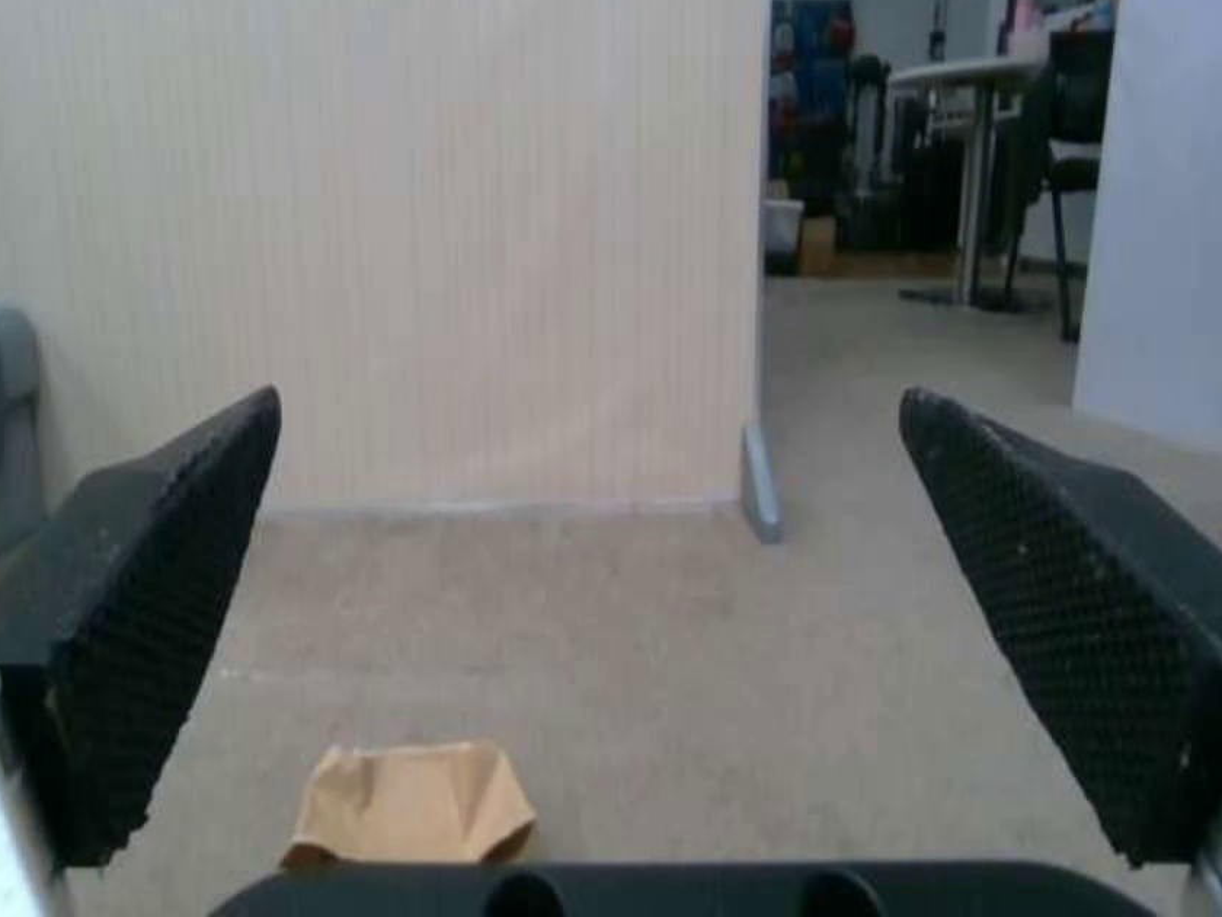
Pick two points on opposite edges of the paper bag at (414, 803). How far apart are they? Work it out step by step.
True size ~ 17.2 cm
Opposite edges: (301, 807), (525, 800)
Apparent size = sqrt((525 - 301)**2 + (807 - 800)**2) = 224 px
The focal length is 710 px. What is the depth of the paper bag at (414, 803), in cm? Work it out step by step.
Depth = focal length * true size / apparent size = 710 * 17.2 / 224 = 54.5 cm
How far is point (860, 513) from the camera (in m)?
1.163
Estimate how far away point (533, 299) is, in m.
1.169
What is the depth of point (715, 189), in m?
1.121
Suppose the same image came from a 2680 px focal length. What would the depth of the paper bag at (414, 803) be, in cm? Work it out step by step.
Depth = focal length * true size / apparent size = 2680 * 17.2 / 224 = 205.8 cm
